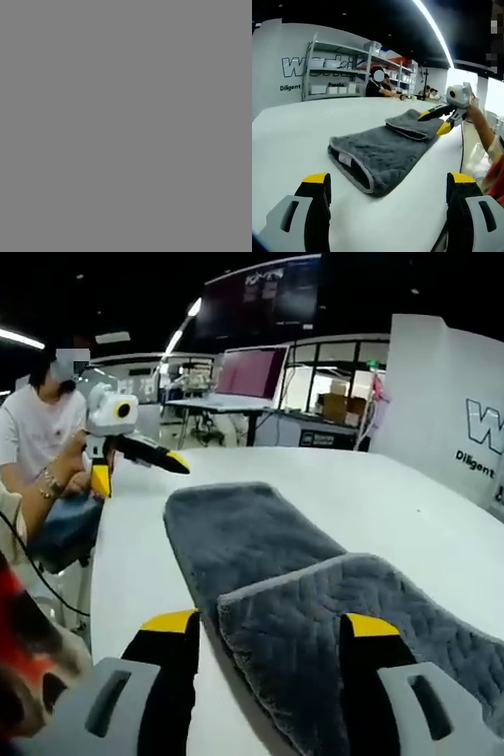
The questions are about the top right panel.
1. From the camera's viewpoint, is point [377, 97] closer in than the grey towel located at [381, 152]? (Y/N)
N.
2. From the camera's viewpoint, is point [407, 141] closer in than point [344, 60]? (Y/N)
Y.
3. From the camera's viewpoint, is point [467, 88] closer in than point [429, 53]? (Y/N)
Y.
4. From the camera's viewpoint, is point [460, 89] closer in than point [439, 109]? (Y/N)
Y.
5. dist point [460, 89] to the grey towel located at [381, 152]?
11.6 inches.
